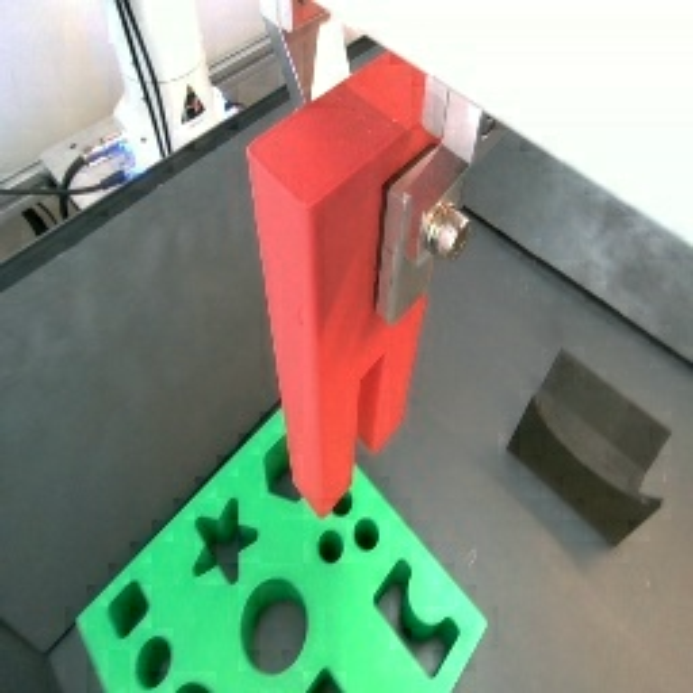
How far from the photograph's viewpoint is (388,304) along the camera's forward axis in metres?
0.151

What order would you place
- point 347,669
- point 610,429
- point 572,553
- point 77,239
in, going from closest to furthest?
point 347,669
point 77,239
point 572,553
point 610,429

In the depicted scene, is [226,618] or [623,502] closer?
[226,618]

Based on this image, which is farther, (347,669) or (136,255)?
(136,255)

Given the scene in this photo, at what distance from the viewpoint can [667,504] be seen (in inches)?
16.82

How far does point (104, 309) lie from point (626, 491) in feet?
1.572

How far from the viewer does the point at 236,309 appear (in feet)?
1.470

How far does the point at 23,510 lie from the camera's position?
0.348 m

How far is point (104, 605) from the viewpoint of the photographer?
0.335m

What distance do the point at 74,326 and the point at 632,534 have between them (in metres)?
0.543

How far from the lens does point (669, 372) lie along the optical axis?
504 mm

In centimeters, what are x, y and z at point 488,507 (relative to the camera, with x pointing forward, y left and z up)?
(42.6, -15.2, -12.0)

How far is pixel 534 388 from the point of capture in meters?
0.493

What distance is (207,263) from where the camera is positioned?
16.93 inches

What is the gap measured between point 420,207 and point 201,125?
545 mm

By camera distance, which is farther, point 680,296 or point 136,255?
point 680,296

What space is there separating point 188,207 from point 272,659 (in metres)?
0.324

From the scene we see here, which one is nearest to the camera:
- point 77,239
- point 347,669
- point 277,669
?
point 347,669

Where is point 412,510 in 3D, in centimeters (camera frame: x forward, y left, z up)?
(42.5, -7.5, -12.1)

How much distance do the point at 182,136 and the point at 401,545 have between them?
1.574 ft

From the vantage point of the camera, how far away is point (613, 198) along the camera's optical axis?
0.536m

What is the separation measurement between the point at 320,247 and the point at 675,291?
0.564 meters

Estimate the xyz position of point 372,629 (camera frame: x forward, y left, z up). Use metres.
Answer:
(0.328, -0.026, -0.163)
